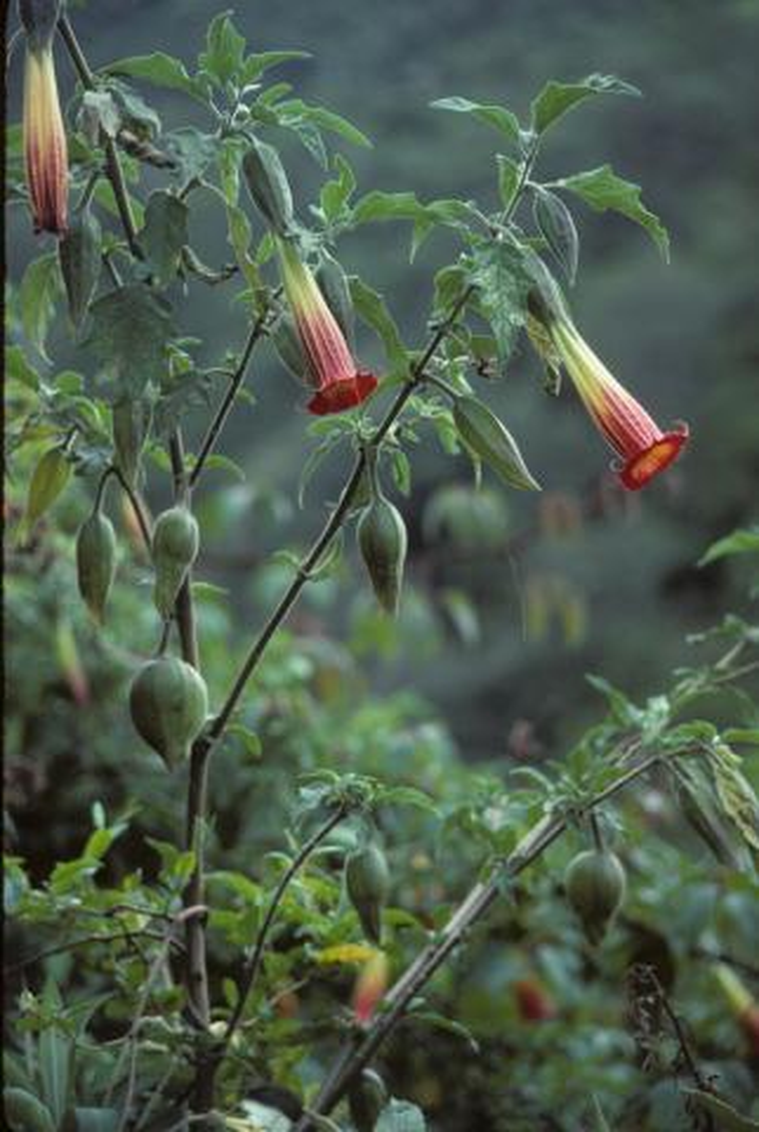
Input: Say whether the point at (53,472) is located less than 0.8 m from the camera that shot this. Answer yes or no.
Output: No.
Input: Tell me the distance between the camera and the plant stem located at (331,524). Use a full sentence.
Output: From the viewpoint of this photo, the plant stem located at (331,524) is 1.86 m away.
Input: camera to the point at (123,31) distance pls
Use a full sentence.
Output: The distance from the camera to the point at (123,31) is 2.20 m.
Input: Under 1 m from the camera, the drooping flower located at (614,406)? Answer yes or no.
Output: No.
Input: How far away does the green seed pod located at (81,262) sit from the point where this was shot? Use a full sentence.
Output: Looking through the camera, the green seed pod located at (81,262) is about 1.75 m away.
